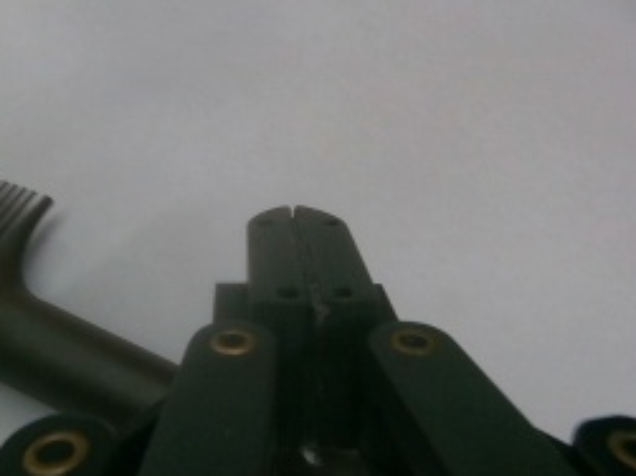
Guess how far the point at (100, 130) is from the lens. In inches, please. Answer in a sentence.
The camera sees the point at (100, 130) at a depth of 6.3 in.
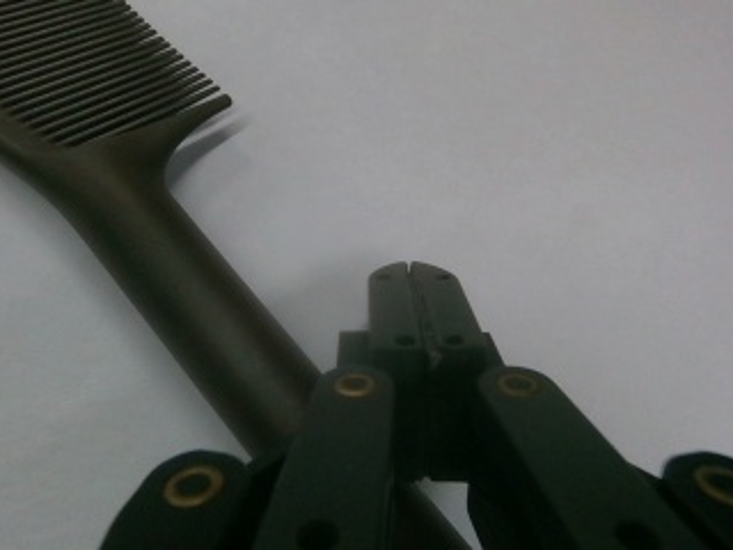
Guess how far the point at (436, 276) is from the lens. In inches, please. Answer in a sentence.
The camera sees the point at (436, 276) at a depth of 3.8 in.
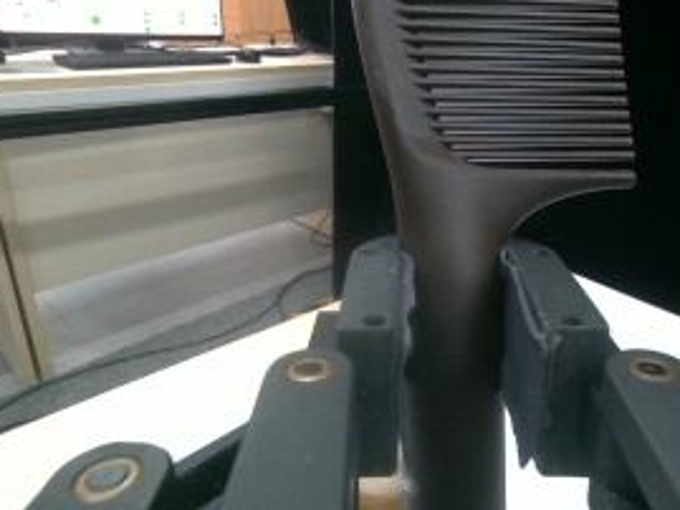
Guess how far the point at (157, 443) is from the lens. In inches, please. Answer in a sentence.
The camera sees the point at (157, 443) at a depth of 15.1 in.
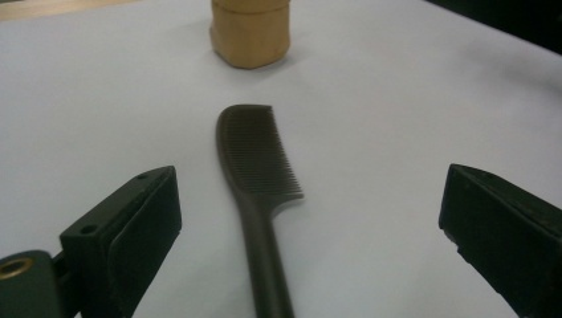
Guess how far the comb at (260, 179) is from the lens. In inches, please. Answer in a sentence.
The camera sees the comb at (260, 179) at a depth of 8.1 in.
